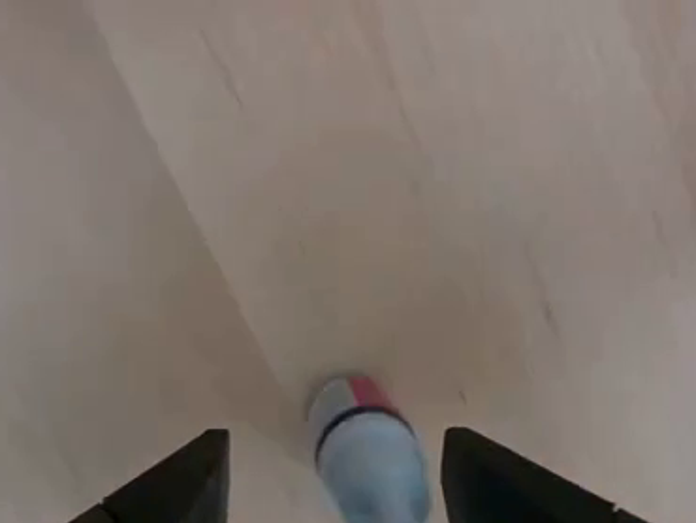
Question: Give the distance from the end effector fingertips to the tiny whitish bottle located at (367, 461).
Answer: 0.4 inches.

